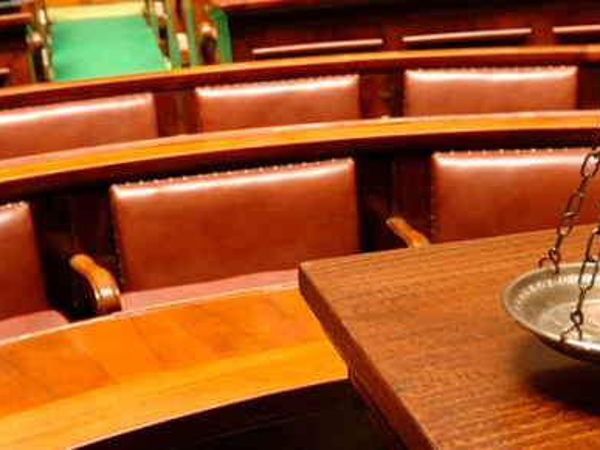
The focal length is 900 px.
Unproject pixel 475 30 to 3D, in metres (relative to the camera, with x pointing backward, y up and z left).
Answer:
(-3.73, 0.80, -0.72)

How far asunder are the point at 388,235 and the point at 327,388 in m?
0.88

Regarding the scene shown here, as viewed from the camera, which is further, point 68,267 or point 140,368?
point 68,267

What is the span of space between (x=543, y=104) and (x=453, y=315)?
5.97 feet

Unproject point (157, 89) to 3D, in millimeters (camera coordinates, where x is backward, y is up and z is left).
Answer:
(-2567, 391, 411)

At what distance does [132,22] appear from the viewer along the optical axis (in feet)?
23.5

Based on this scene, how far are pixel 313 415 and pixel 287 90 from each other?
4.97 feet

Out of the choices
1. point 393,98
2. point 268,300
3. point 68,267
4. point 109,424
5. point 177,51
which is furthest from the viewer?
point 177,51

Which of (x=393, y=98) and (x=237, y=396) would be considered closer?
(x=237, y=396)

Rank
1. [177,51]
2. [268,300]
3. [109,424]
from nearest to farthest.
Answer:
[109,424], [268,300], [177,51]

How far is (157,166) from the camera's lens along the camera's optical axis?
1740 mm

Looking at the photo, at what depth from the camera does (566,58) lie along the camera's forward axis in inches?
103

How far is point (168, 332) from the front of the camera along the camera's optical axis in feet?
4.07

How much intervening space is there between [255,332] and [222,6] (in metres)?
2.43

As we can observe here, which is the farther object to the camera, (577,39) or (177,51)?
(177,51)

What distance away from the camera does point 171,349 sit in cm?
119

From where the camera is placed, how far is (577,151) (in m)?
1.74

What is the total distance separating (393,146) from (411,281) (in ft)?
3.43

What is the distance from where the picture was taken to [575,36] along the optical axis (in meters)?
3.81

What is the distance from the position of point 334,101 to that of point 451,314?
1.80 meters

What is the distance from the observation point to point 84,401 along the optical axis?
41.8 inches

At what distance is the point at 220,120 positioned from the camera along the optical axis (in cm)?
246

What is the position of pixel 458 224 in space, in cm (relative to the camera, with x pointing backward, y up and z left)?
(-177, 0, -31)
